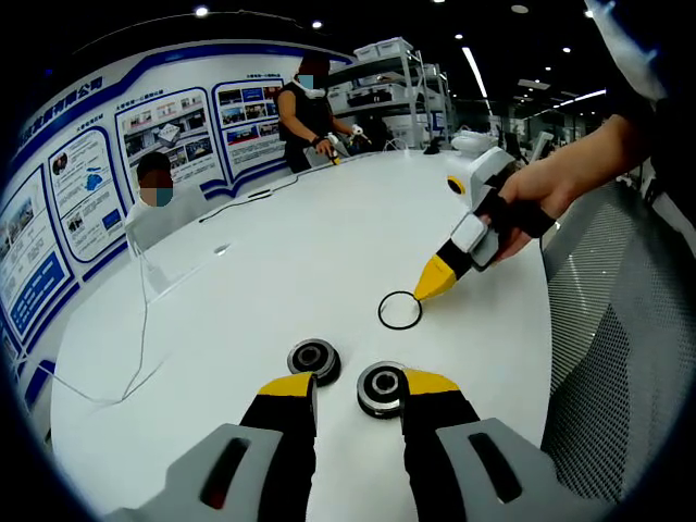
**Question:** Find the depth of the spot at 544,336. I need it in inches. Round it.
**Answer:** approximately 6 in

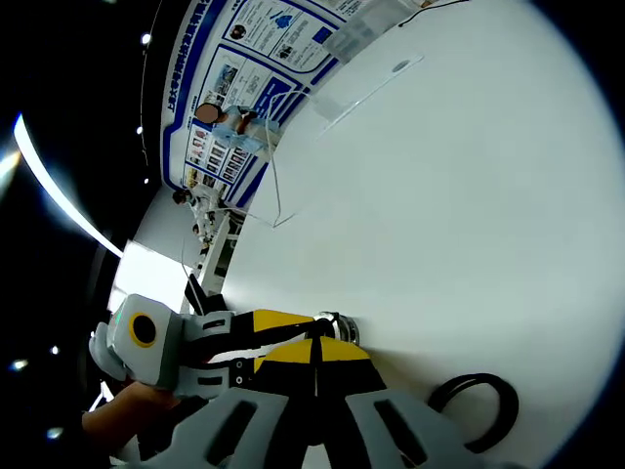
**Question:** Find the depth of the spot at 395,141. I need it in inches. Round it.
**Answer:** approximately 7 in

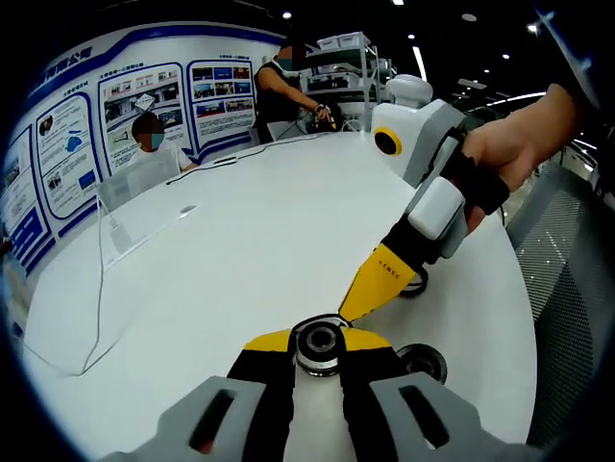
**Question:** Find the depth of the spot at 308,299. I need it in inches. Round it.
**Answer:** approximately 7 in

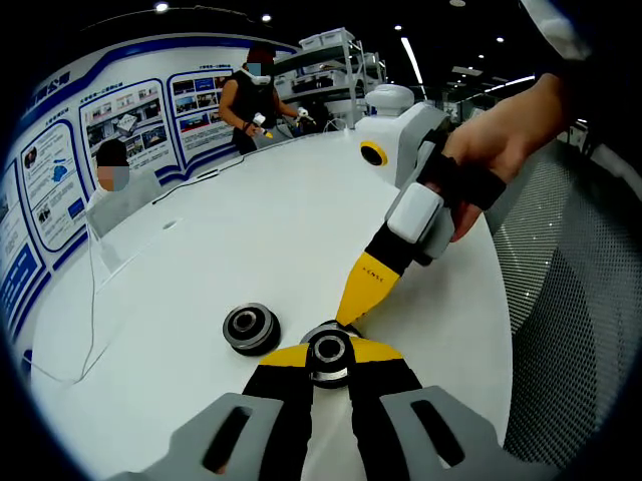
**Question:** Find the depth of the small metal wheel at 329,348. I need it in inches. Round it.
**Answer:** approximately 5 in

